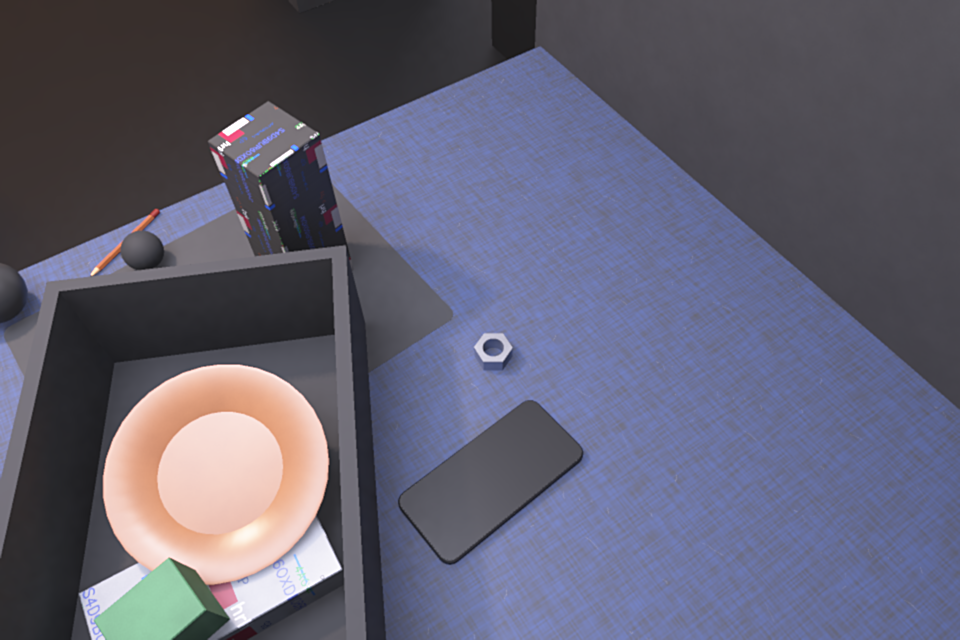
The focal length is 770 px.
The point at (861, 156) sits 68 cm from the camera.
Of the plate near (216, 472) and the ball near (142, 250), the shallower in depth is the plate.
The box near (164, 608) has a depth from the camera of 54 cm.
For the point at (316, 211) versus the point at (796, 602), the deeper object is the point at (316, 211).
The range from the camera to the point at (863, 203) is 70 cm.
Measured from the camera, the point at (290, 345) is 77 cm away.
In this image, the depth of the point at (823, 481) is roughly 68 cm.
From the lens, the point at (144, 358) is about 76 cm away.
